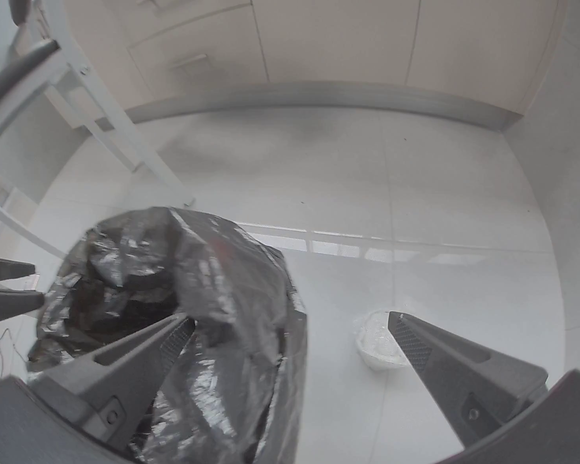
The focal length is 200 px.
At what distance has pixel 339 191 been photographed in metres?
0.43

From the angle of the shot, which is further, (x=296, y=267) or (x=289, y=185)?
(x=289, y=185)

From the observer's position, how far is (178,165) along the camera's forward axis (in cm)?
54.3

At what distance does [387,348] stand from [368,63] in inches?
23.32

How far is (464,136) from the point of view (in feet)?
1.52

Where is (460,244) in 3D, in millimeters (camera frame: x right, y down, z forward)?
(344, 30, 341)

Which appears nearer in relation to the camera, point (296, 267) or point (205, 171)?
point (296, 267)

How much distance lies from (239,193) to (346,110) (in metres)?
0.42

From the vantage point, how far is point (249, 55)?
424 mm

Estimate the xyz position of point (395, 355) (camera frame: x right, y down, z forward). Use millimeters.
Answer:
(126, 150, 211)

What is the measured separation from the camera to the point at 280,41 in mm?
381

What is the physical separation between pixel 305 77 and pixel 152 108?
665 mm

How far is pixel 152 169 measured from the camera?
344 mm

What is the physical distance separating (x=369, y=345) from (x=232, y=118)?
71.9 centimetres

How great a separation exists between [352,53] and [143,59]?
650 millimetres

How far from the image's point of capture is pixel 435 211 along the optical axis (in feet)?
1.24

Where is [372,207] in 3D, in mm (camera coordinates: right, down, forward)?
(171, -49, 403)

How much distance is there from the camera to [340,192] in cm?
42.8

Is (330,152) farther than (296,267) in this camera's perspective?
Yes

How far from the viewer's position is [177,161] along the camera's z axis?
0.55 meters

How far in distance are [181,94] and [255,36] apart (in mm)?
343
